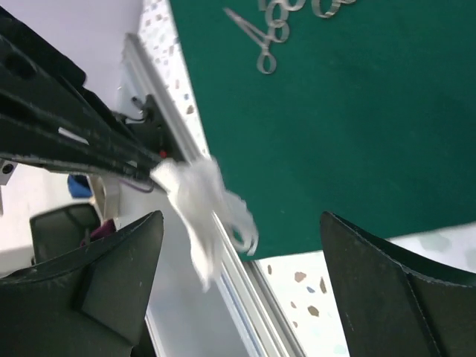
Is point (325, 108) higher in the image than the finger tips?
Yes.

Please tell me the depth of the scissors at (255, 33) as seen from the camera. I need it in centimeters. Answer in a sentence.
I'd estimate 33.8 centimeters.

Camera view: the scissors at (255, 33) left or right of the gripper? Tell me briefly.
Hmm, right.

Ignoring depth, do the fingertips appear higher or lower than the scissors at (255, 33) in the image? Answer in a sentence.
The fingertips are lower in the image.

